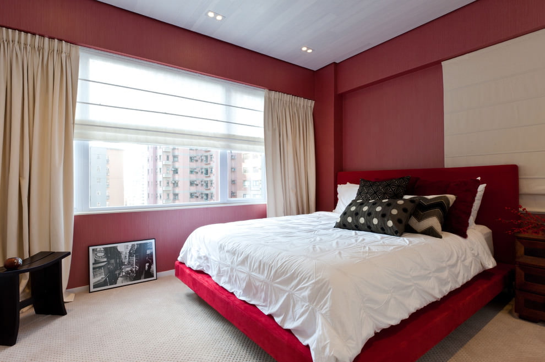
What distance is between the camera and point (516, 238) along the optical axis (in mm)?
2156

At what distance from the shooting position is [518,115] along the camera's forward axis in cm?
246

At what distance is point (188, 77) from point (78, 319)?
102 inches

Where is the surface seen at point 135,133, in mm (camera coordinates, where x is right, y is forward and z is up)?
(-1450, 2973, 503)

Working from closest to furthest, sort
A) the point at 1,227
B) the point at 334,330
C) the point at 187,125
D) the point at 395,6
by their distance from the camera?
the point at 334,330 → the point at 1,227 → the point at 395,6 → the point at 187,125

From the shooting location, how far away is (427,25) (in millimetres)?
3008

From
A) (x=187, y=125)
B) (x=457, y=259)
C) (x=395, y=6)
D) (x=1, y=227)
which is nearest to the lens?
(x=457, y=259)

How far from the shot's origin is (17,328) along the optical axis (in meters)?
1.83

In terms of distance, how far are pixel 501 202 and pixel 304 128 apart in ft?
8.14

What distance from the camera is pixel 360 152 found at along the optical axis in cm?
389

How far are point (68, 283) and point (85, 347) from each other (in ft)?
3.70

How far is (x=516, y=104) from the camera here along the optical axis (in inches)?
97.5

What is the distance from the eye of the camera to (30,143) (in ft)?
7.90

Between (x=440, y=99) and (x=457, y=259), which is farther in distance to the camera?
(x=440, y=99)

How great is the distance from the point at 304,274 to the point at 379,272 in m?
0.39

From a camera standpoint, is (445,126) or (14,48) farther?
(445,126)

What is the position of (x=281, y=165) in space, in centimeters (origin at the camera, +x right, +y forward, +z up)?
(12, 392, 21)

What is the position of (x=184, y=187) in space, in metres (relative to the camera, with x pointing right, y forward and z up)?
(-1.05, 3.36, -0.08)

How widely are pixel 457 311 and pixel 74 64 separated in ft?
11.9

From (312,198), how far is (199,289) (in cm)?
235

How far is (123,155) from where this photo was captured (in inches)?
118

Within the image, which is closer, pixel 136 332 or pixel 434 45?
pixel 136 332

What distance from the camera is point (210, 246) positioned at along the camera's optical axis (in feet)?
7.23
